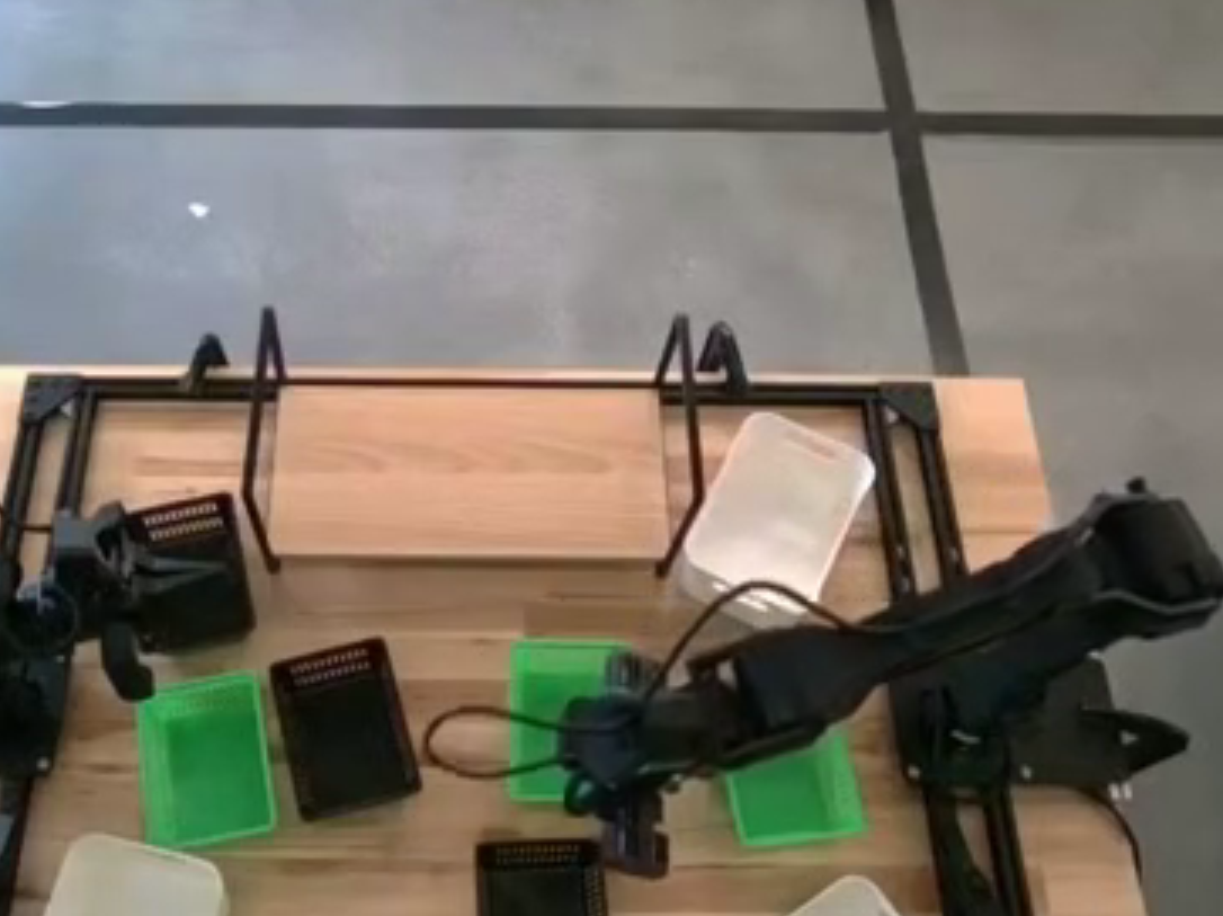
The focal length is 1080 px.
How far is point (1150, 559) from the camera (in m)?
0.672
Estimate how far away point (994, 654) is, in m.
0.872
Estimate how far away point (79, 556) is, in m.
0.834
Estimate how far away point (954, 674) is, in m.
0.914
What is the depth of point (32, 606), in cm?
86.9
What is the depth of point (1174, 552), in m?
0.666
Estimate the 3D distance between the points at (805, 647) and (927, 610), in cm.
7.9
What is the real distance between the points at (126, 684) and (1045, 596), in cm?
64.7
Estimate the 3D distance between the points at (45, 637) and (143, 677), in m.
0.099
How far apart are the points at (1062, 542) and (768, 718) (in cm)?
20.8
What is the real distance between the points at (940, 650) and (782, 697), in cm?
10.2
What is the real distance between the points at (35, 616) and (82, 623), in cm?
3.7
